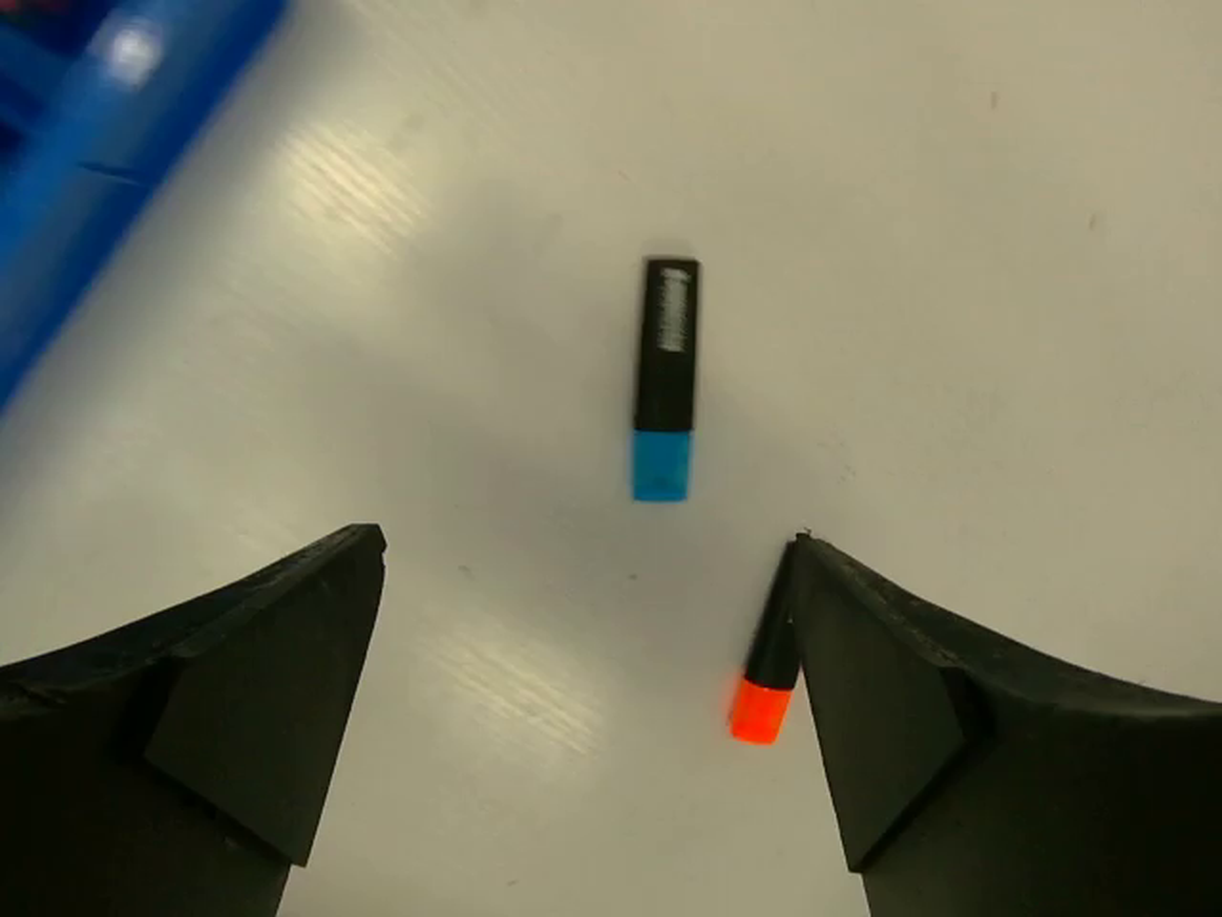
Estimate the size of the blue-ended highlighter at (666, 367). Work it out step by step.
Real size: about 10.2 cm
Edge pixels: (659, 500), (673, 258)
Size in pixels = sqrt((673 - 659)^2 + (500 - 258)^2) = 242 px
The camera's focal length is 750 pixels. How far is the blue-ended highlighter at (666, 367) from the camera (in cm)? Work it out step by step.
Distance = focal length * real size / size in pixels = 750 * 10.2 / 242 = 31.6 cm
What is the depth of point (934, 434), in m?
0.366
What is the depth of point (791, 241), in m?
0.326
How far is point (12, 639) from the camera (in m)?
0.301
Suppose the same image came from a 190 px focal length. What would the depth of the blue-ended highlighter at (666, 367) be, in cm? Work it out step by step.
Distance = focal length * real size / size in pixels = 190 * 10.2 / 242 = 8.0 cm
